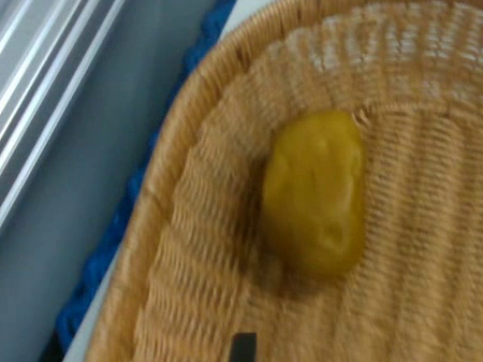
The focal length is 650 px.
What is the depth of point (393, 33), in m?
0.388
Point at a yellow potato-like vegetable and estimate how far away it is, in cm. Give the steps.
Pixel: (315, 193)
Endpoints: (310, 277), (315, 111)
Size in the image = sqrt((315 - 310)^2 + (277 - 111)^2) = 166 px
Real size ≈ 9.0 cm
Depth = focal length * real size / size in the image = 650 * 9.0 / 166 = 35.2 cm
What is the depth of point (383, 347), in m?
0.351
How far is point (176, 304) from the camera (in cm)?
34.6
